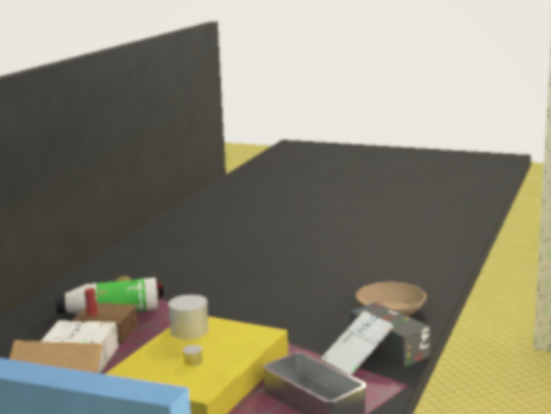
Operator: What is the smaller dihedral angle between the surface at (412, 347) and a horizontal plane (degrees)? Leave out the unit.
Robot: 90
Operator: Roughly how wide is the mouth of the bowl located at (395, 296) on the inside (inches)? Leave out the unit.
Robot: 3.6
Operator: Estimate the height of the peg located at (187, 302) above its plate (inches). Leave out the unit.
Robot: 1.5
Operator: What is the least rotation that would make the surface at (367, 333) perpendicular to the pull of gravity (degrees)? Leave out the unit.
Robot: 31
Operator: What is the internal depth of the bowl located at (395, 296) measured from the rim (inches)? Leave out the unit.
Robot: 0.8
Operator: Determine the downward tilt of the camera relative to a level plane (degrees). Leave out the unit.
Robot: 17
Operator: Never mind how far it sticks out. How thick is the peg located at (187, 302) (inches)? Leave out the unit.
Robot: 1.9
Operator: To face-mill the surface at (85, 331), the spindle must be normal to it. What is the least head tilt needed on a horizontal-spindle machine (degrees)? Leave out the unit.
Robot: 90
